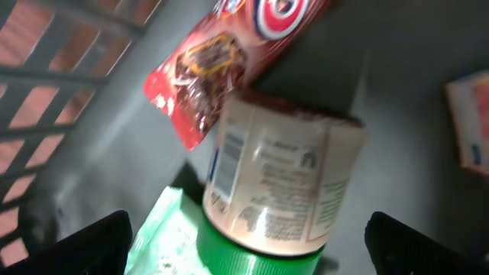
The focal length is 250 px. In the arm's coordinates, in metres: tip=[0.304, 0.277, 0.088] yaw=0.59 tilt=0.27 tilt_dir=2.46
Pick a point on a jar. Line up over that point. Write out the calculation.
Jar: at (279, 183)
Where the gripper would land: (244, 221)
Offset right in the picture: about 0.013 m
Offset up in the picture: about 0.018 m
Picture right, in the arm's axes = (cos(yaw), sin(yaw)) = (cos(0.59), sin(0.59)) = (0.831, 0.556)
Picture up, in the arm's axes = (-sin(yaw), cos(yaw)) = (-0.556, 0.831)
Move = offset right * picture right + offset up * picture up = 0.013 * (0.831, 0.556) + 0.018 * (-0.556, 0.831) = (0.001, 0.022) m
Goal = tip + move = (0.304, 0.277) + (0.001, 0.022) = (0.305, 0.299) m
Distance to move = sqrt(0.001^2 + 0.022^2) = 0.022 m
Lined up to begin with (within 0.02 m)? 0.022 >= 0.02, so no
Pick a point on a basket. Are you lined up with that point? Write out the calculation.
Basket: at (46, 76)
Where the gripper would land: (244, 221)
Offset right in the picture: about -0.085 m
Offset up in the picture: about 0.056 m
Picture right, in the arm's axes = (cos(yaw), sin(yaw)) = (cos(0.59), sin(0.59)) = (0.831, 0.556)
Picture up, in the arm's axes = (-sin(yaw), cos(yaw)) = (-0.556, 0.831)
Move = offset right * picture right + offset up * picture up = -0.085 * (0.831, 0.556) + 0.056 * (-0.556, 0.831) = (-0.102, -0.001) m
Goal = tip + move = (0.304, 0.277) + (-0.102, -0.001) = (0.202, 0.276) m
Distance to move = sqrt((-0.102)^2 + (-0.001)^2) = 0.102 m
Lined up (within 0.02 m)? 0.102 >= 0.02, so no
